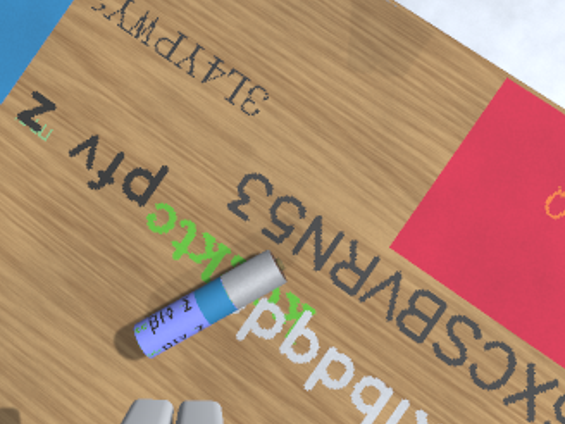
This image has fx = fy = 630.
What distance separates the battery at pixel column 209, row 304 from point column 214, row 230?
0.9 inches
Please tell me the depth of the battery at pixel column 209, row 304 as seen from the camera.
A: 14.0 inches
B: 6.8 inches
B
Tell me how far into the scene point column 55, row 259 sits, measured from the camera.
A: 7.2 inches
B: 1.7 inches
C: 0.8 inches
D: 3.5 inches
A
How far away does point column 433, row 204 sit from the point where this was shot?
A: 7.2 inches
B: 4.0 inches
A
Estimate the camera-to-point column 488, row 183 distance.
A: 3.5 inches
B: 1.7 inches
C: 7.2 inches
C
